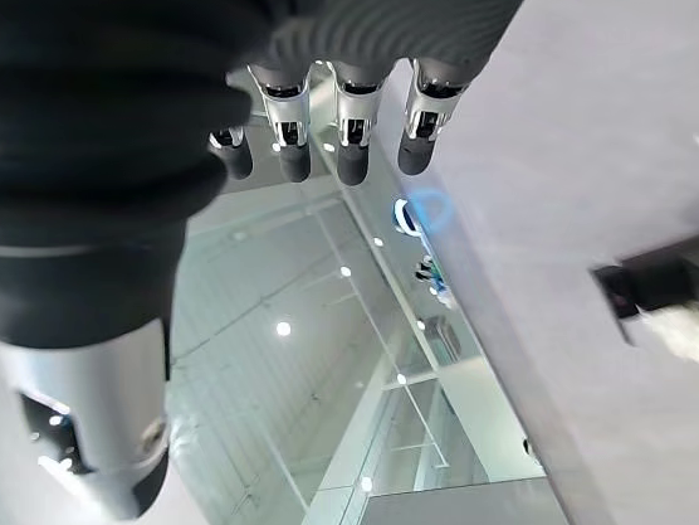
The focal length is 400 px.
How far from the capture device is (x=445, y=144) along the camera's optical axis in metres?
0.452

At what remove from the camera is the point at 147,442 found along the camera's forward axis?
0.241 ft

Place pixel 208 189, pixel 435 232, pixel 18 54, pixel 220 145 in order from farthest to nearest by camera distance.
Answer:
pixel 435 232, pixel 220 145, pixel 208 189, pixel 18 54

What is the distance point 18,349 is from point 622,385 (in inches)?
21.72

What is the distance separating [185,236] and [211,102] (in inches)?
0.93

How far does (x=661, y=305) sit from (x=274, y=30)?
0.398 meters

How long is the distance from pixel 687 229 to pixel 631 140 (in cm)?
10.1

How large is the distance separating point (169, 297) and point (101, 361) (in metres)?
0.015

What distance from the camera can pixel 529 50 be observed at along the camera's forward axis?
40.3cm

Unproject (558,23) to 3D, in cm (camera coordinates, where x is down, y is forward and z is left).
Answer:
(-22.3, 39.0, -19.4)

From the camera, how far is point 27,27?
0.042 m

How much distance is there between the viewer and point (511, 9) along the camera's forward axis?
85mm

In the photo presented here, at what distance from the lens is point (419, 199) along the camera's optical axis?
47.9cm

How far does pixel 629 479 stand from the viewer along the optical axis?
0.487 metres

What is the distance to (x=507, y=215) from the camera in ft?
1.486

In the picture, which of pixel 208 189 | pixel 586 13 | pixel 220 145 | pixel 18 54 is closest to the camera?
pixel 18 54

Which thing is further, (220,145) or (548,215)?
(548,215)

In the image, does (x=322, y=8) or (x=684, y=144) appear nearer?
(x=322, y=8)

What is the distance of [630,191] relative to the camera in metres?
0.410

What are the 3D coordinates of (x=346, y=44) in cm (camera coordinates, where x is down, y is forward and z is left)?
(-4.7, 8.8, 0.1)

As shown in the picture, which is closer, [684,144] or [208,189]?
[208,189]

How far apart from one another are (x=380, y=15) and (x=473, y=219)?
0.408 metres

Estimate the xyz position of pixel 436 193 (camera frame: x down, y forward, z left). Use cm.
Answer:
(-8.0, 47.1, -10.1)
